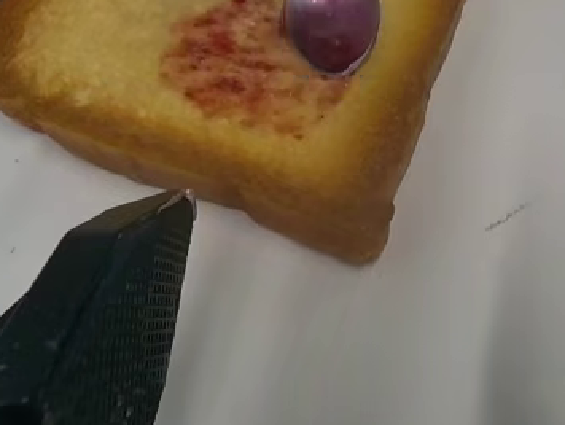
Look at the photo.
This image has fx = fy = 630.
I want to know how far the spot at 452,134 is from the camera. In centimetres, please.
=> 18.6
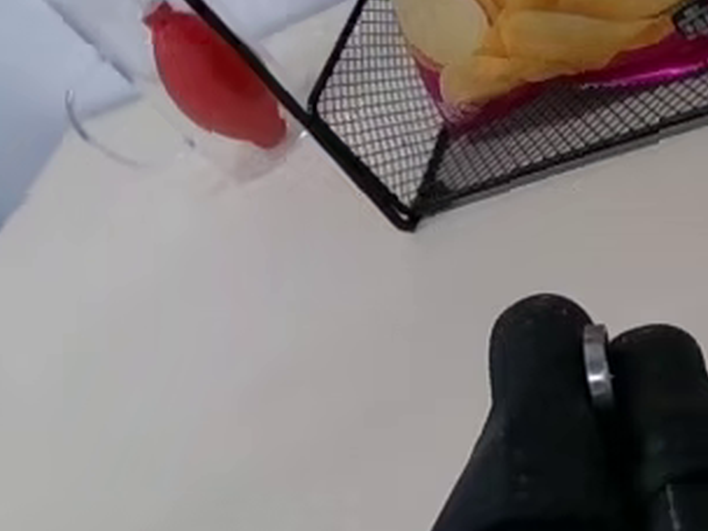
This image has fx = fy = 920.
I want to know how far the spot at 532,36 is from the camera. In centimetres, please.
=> 30.7
